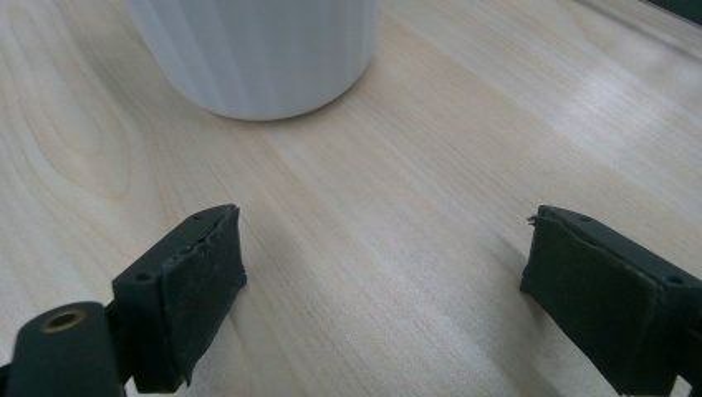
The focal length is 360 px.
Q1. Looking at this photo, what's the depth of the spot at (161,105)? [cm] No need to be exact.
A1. 14 cm

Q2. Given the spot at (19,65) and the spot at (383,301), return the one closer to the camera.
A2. The spot at (383,301)

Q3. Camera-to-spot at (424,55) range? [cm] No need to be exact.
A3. 15 cm

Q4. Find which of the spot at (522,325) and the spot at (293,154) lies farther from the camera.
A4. The spot at (293,154)

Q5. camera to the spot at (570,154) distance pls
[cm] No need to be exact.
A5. 13 cm

